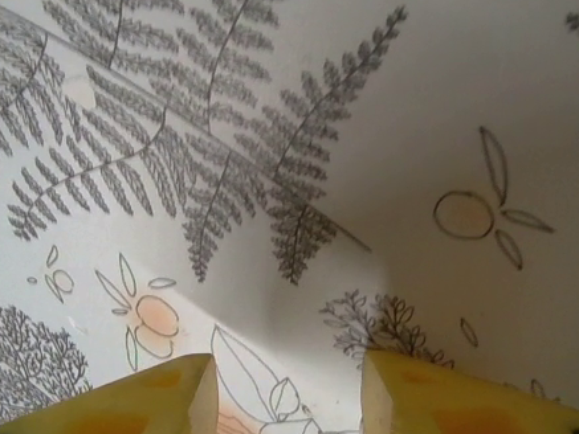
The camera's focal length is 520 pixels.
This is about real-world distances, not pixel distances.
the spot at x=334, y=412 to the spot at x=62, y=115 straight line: 78 mm
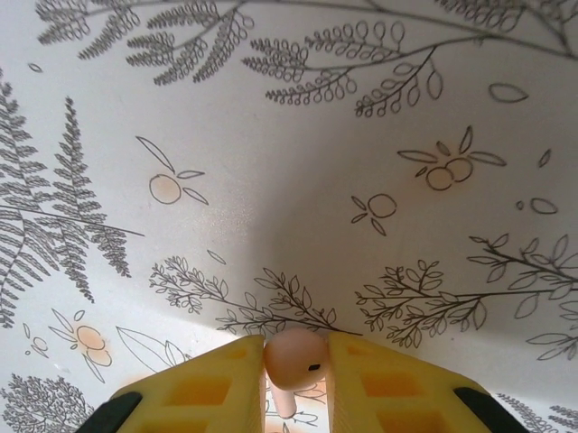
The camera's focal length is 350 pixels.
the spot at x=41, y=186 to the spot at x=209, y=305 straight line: 57 mm
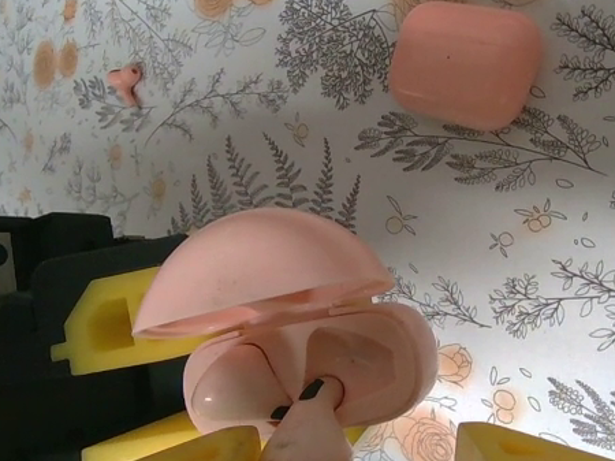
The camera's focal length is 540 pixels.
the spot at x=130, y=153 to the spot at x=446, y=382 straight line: 266 mm
